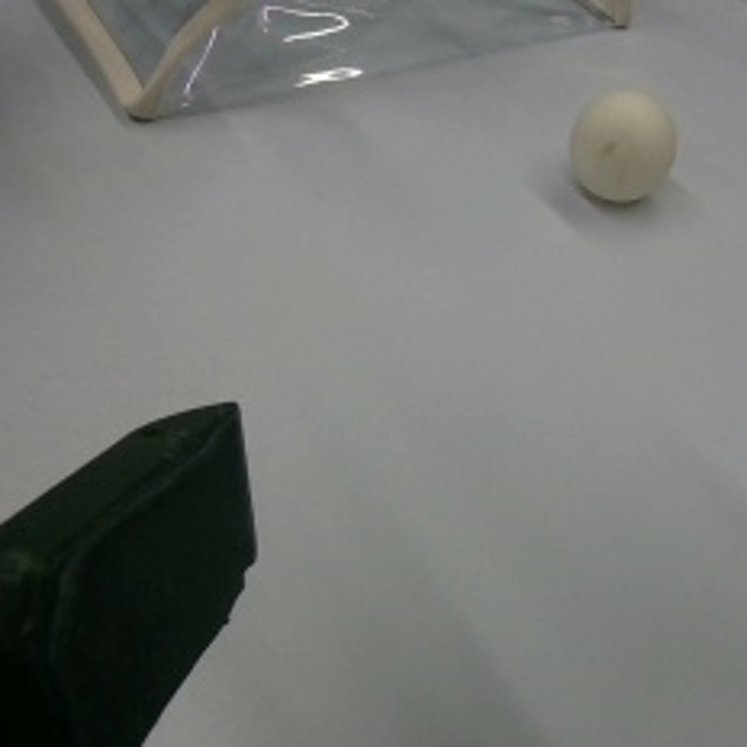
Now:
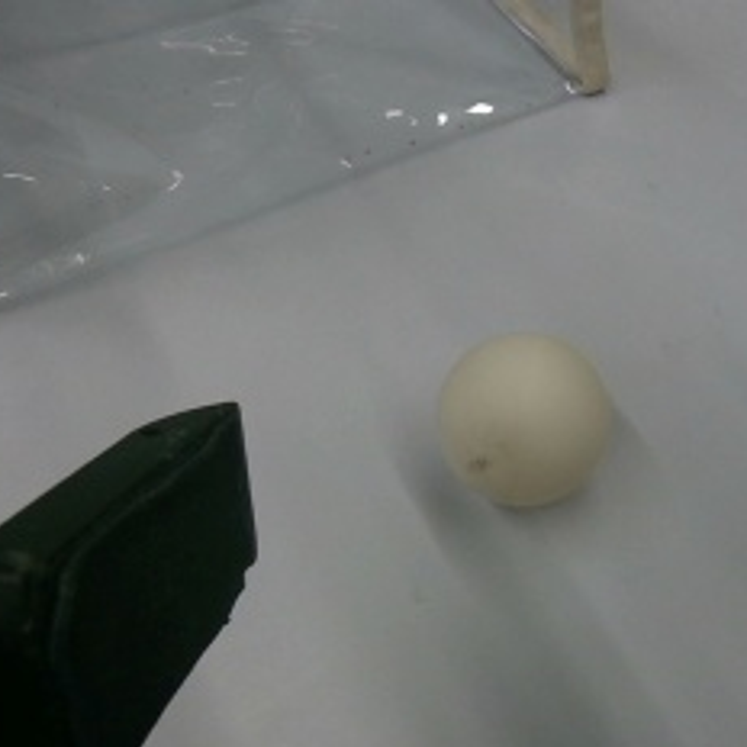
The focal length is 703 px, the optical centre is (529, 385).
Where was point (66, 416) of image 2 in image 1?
[309, 160]
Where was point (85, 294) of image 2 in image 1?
[302, 103]
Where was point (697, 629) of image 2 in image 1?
[734, 270]
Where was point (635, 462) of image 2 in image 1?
[683, 198]
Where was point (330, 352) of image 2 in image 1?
[477, 139]
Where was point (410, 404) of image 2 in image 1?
[536, 165]
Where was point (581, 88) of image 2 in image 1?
[610, 23]
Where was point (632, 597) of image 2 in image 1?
[693, 255]
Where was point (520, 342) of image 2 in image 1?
[625, 94]
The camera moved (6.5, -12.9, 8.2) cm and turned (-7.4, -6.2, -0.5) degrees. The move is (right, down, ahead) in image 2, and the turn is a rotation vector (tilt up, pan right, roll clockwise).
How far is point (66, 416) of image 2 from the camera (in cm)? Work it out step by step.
In image 1: (309, 160)
Lens distortion: small
With the camera's turn undone = (309, 160) rotated by (7.4, 6.2, 0.5) degrees = (384, 61)
Shift in y = 61 - 416 = -355 px
Pixels from centre = 61 - 385 = -324 px
Depth = (focal length · move down - pixels from centre · move ahead) / shift = (703 · (-12.9) - (-324) · 8.2) / (-355) = (-9068.7 - (-2656.8)) / (-355) = -6411.9 / (-355) = 18.1 cm
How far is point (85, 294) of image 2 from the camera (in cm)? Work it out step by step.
In image 1: (302, 103)
Lens distortion: small
With the camera's turn undone = (302, 103) rotated by (7.4, 6.2, 0.5) degrees = (375, 0)
Shift in y = 0 - 294 = -294 px
Pixels from centre = 0 - 385 = -385 px
Depth = (focal length · move down - pixels from centre · move ahead) / shift = (703 · (-12.9) - (-385) · 8.2) / (-294) = (-9068.7 - (-3157)) / (-294) = -5911.7 / (-294) = 20.1 cm
